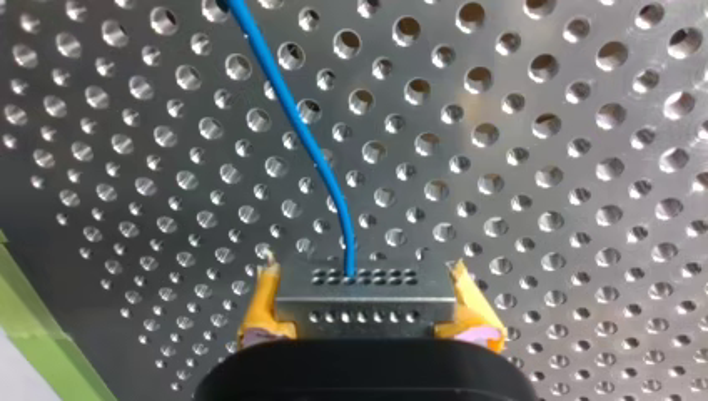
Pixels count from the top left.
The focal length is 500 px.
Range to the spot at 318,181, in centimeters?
19.9 cm
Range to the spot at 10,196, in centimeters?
22.9 cm
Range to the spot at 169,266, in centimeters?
23.9 cm
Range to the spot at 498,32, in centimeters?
15.7 cm
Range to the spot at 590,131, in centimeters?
17.0 cm
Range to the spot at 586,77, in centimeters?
16.0 cm
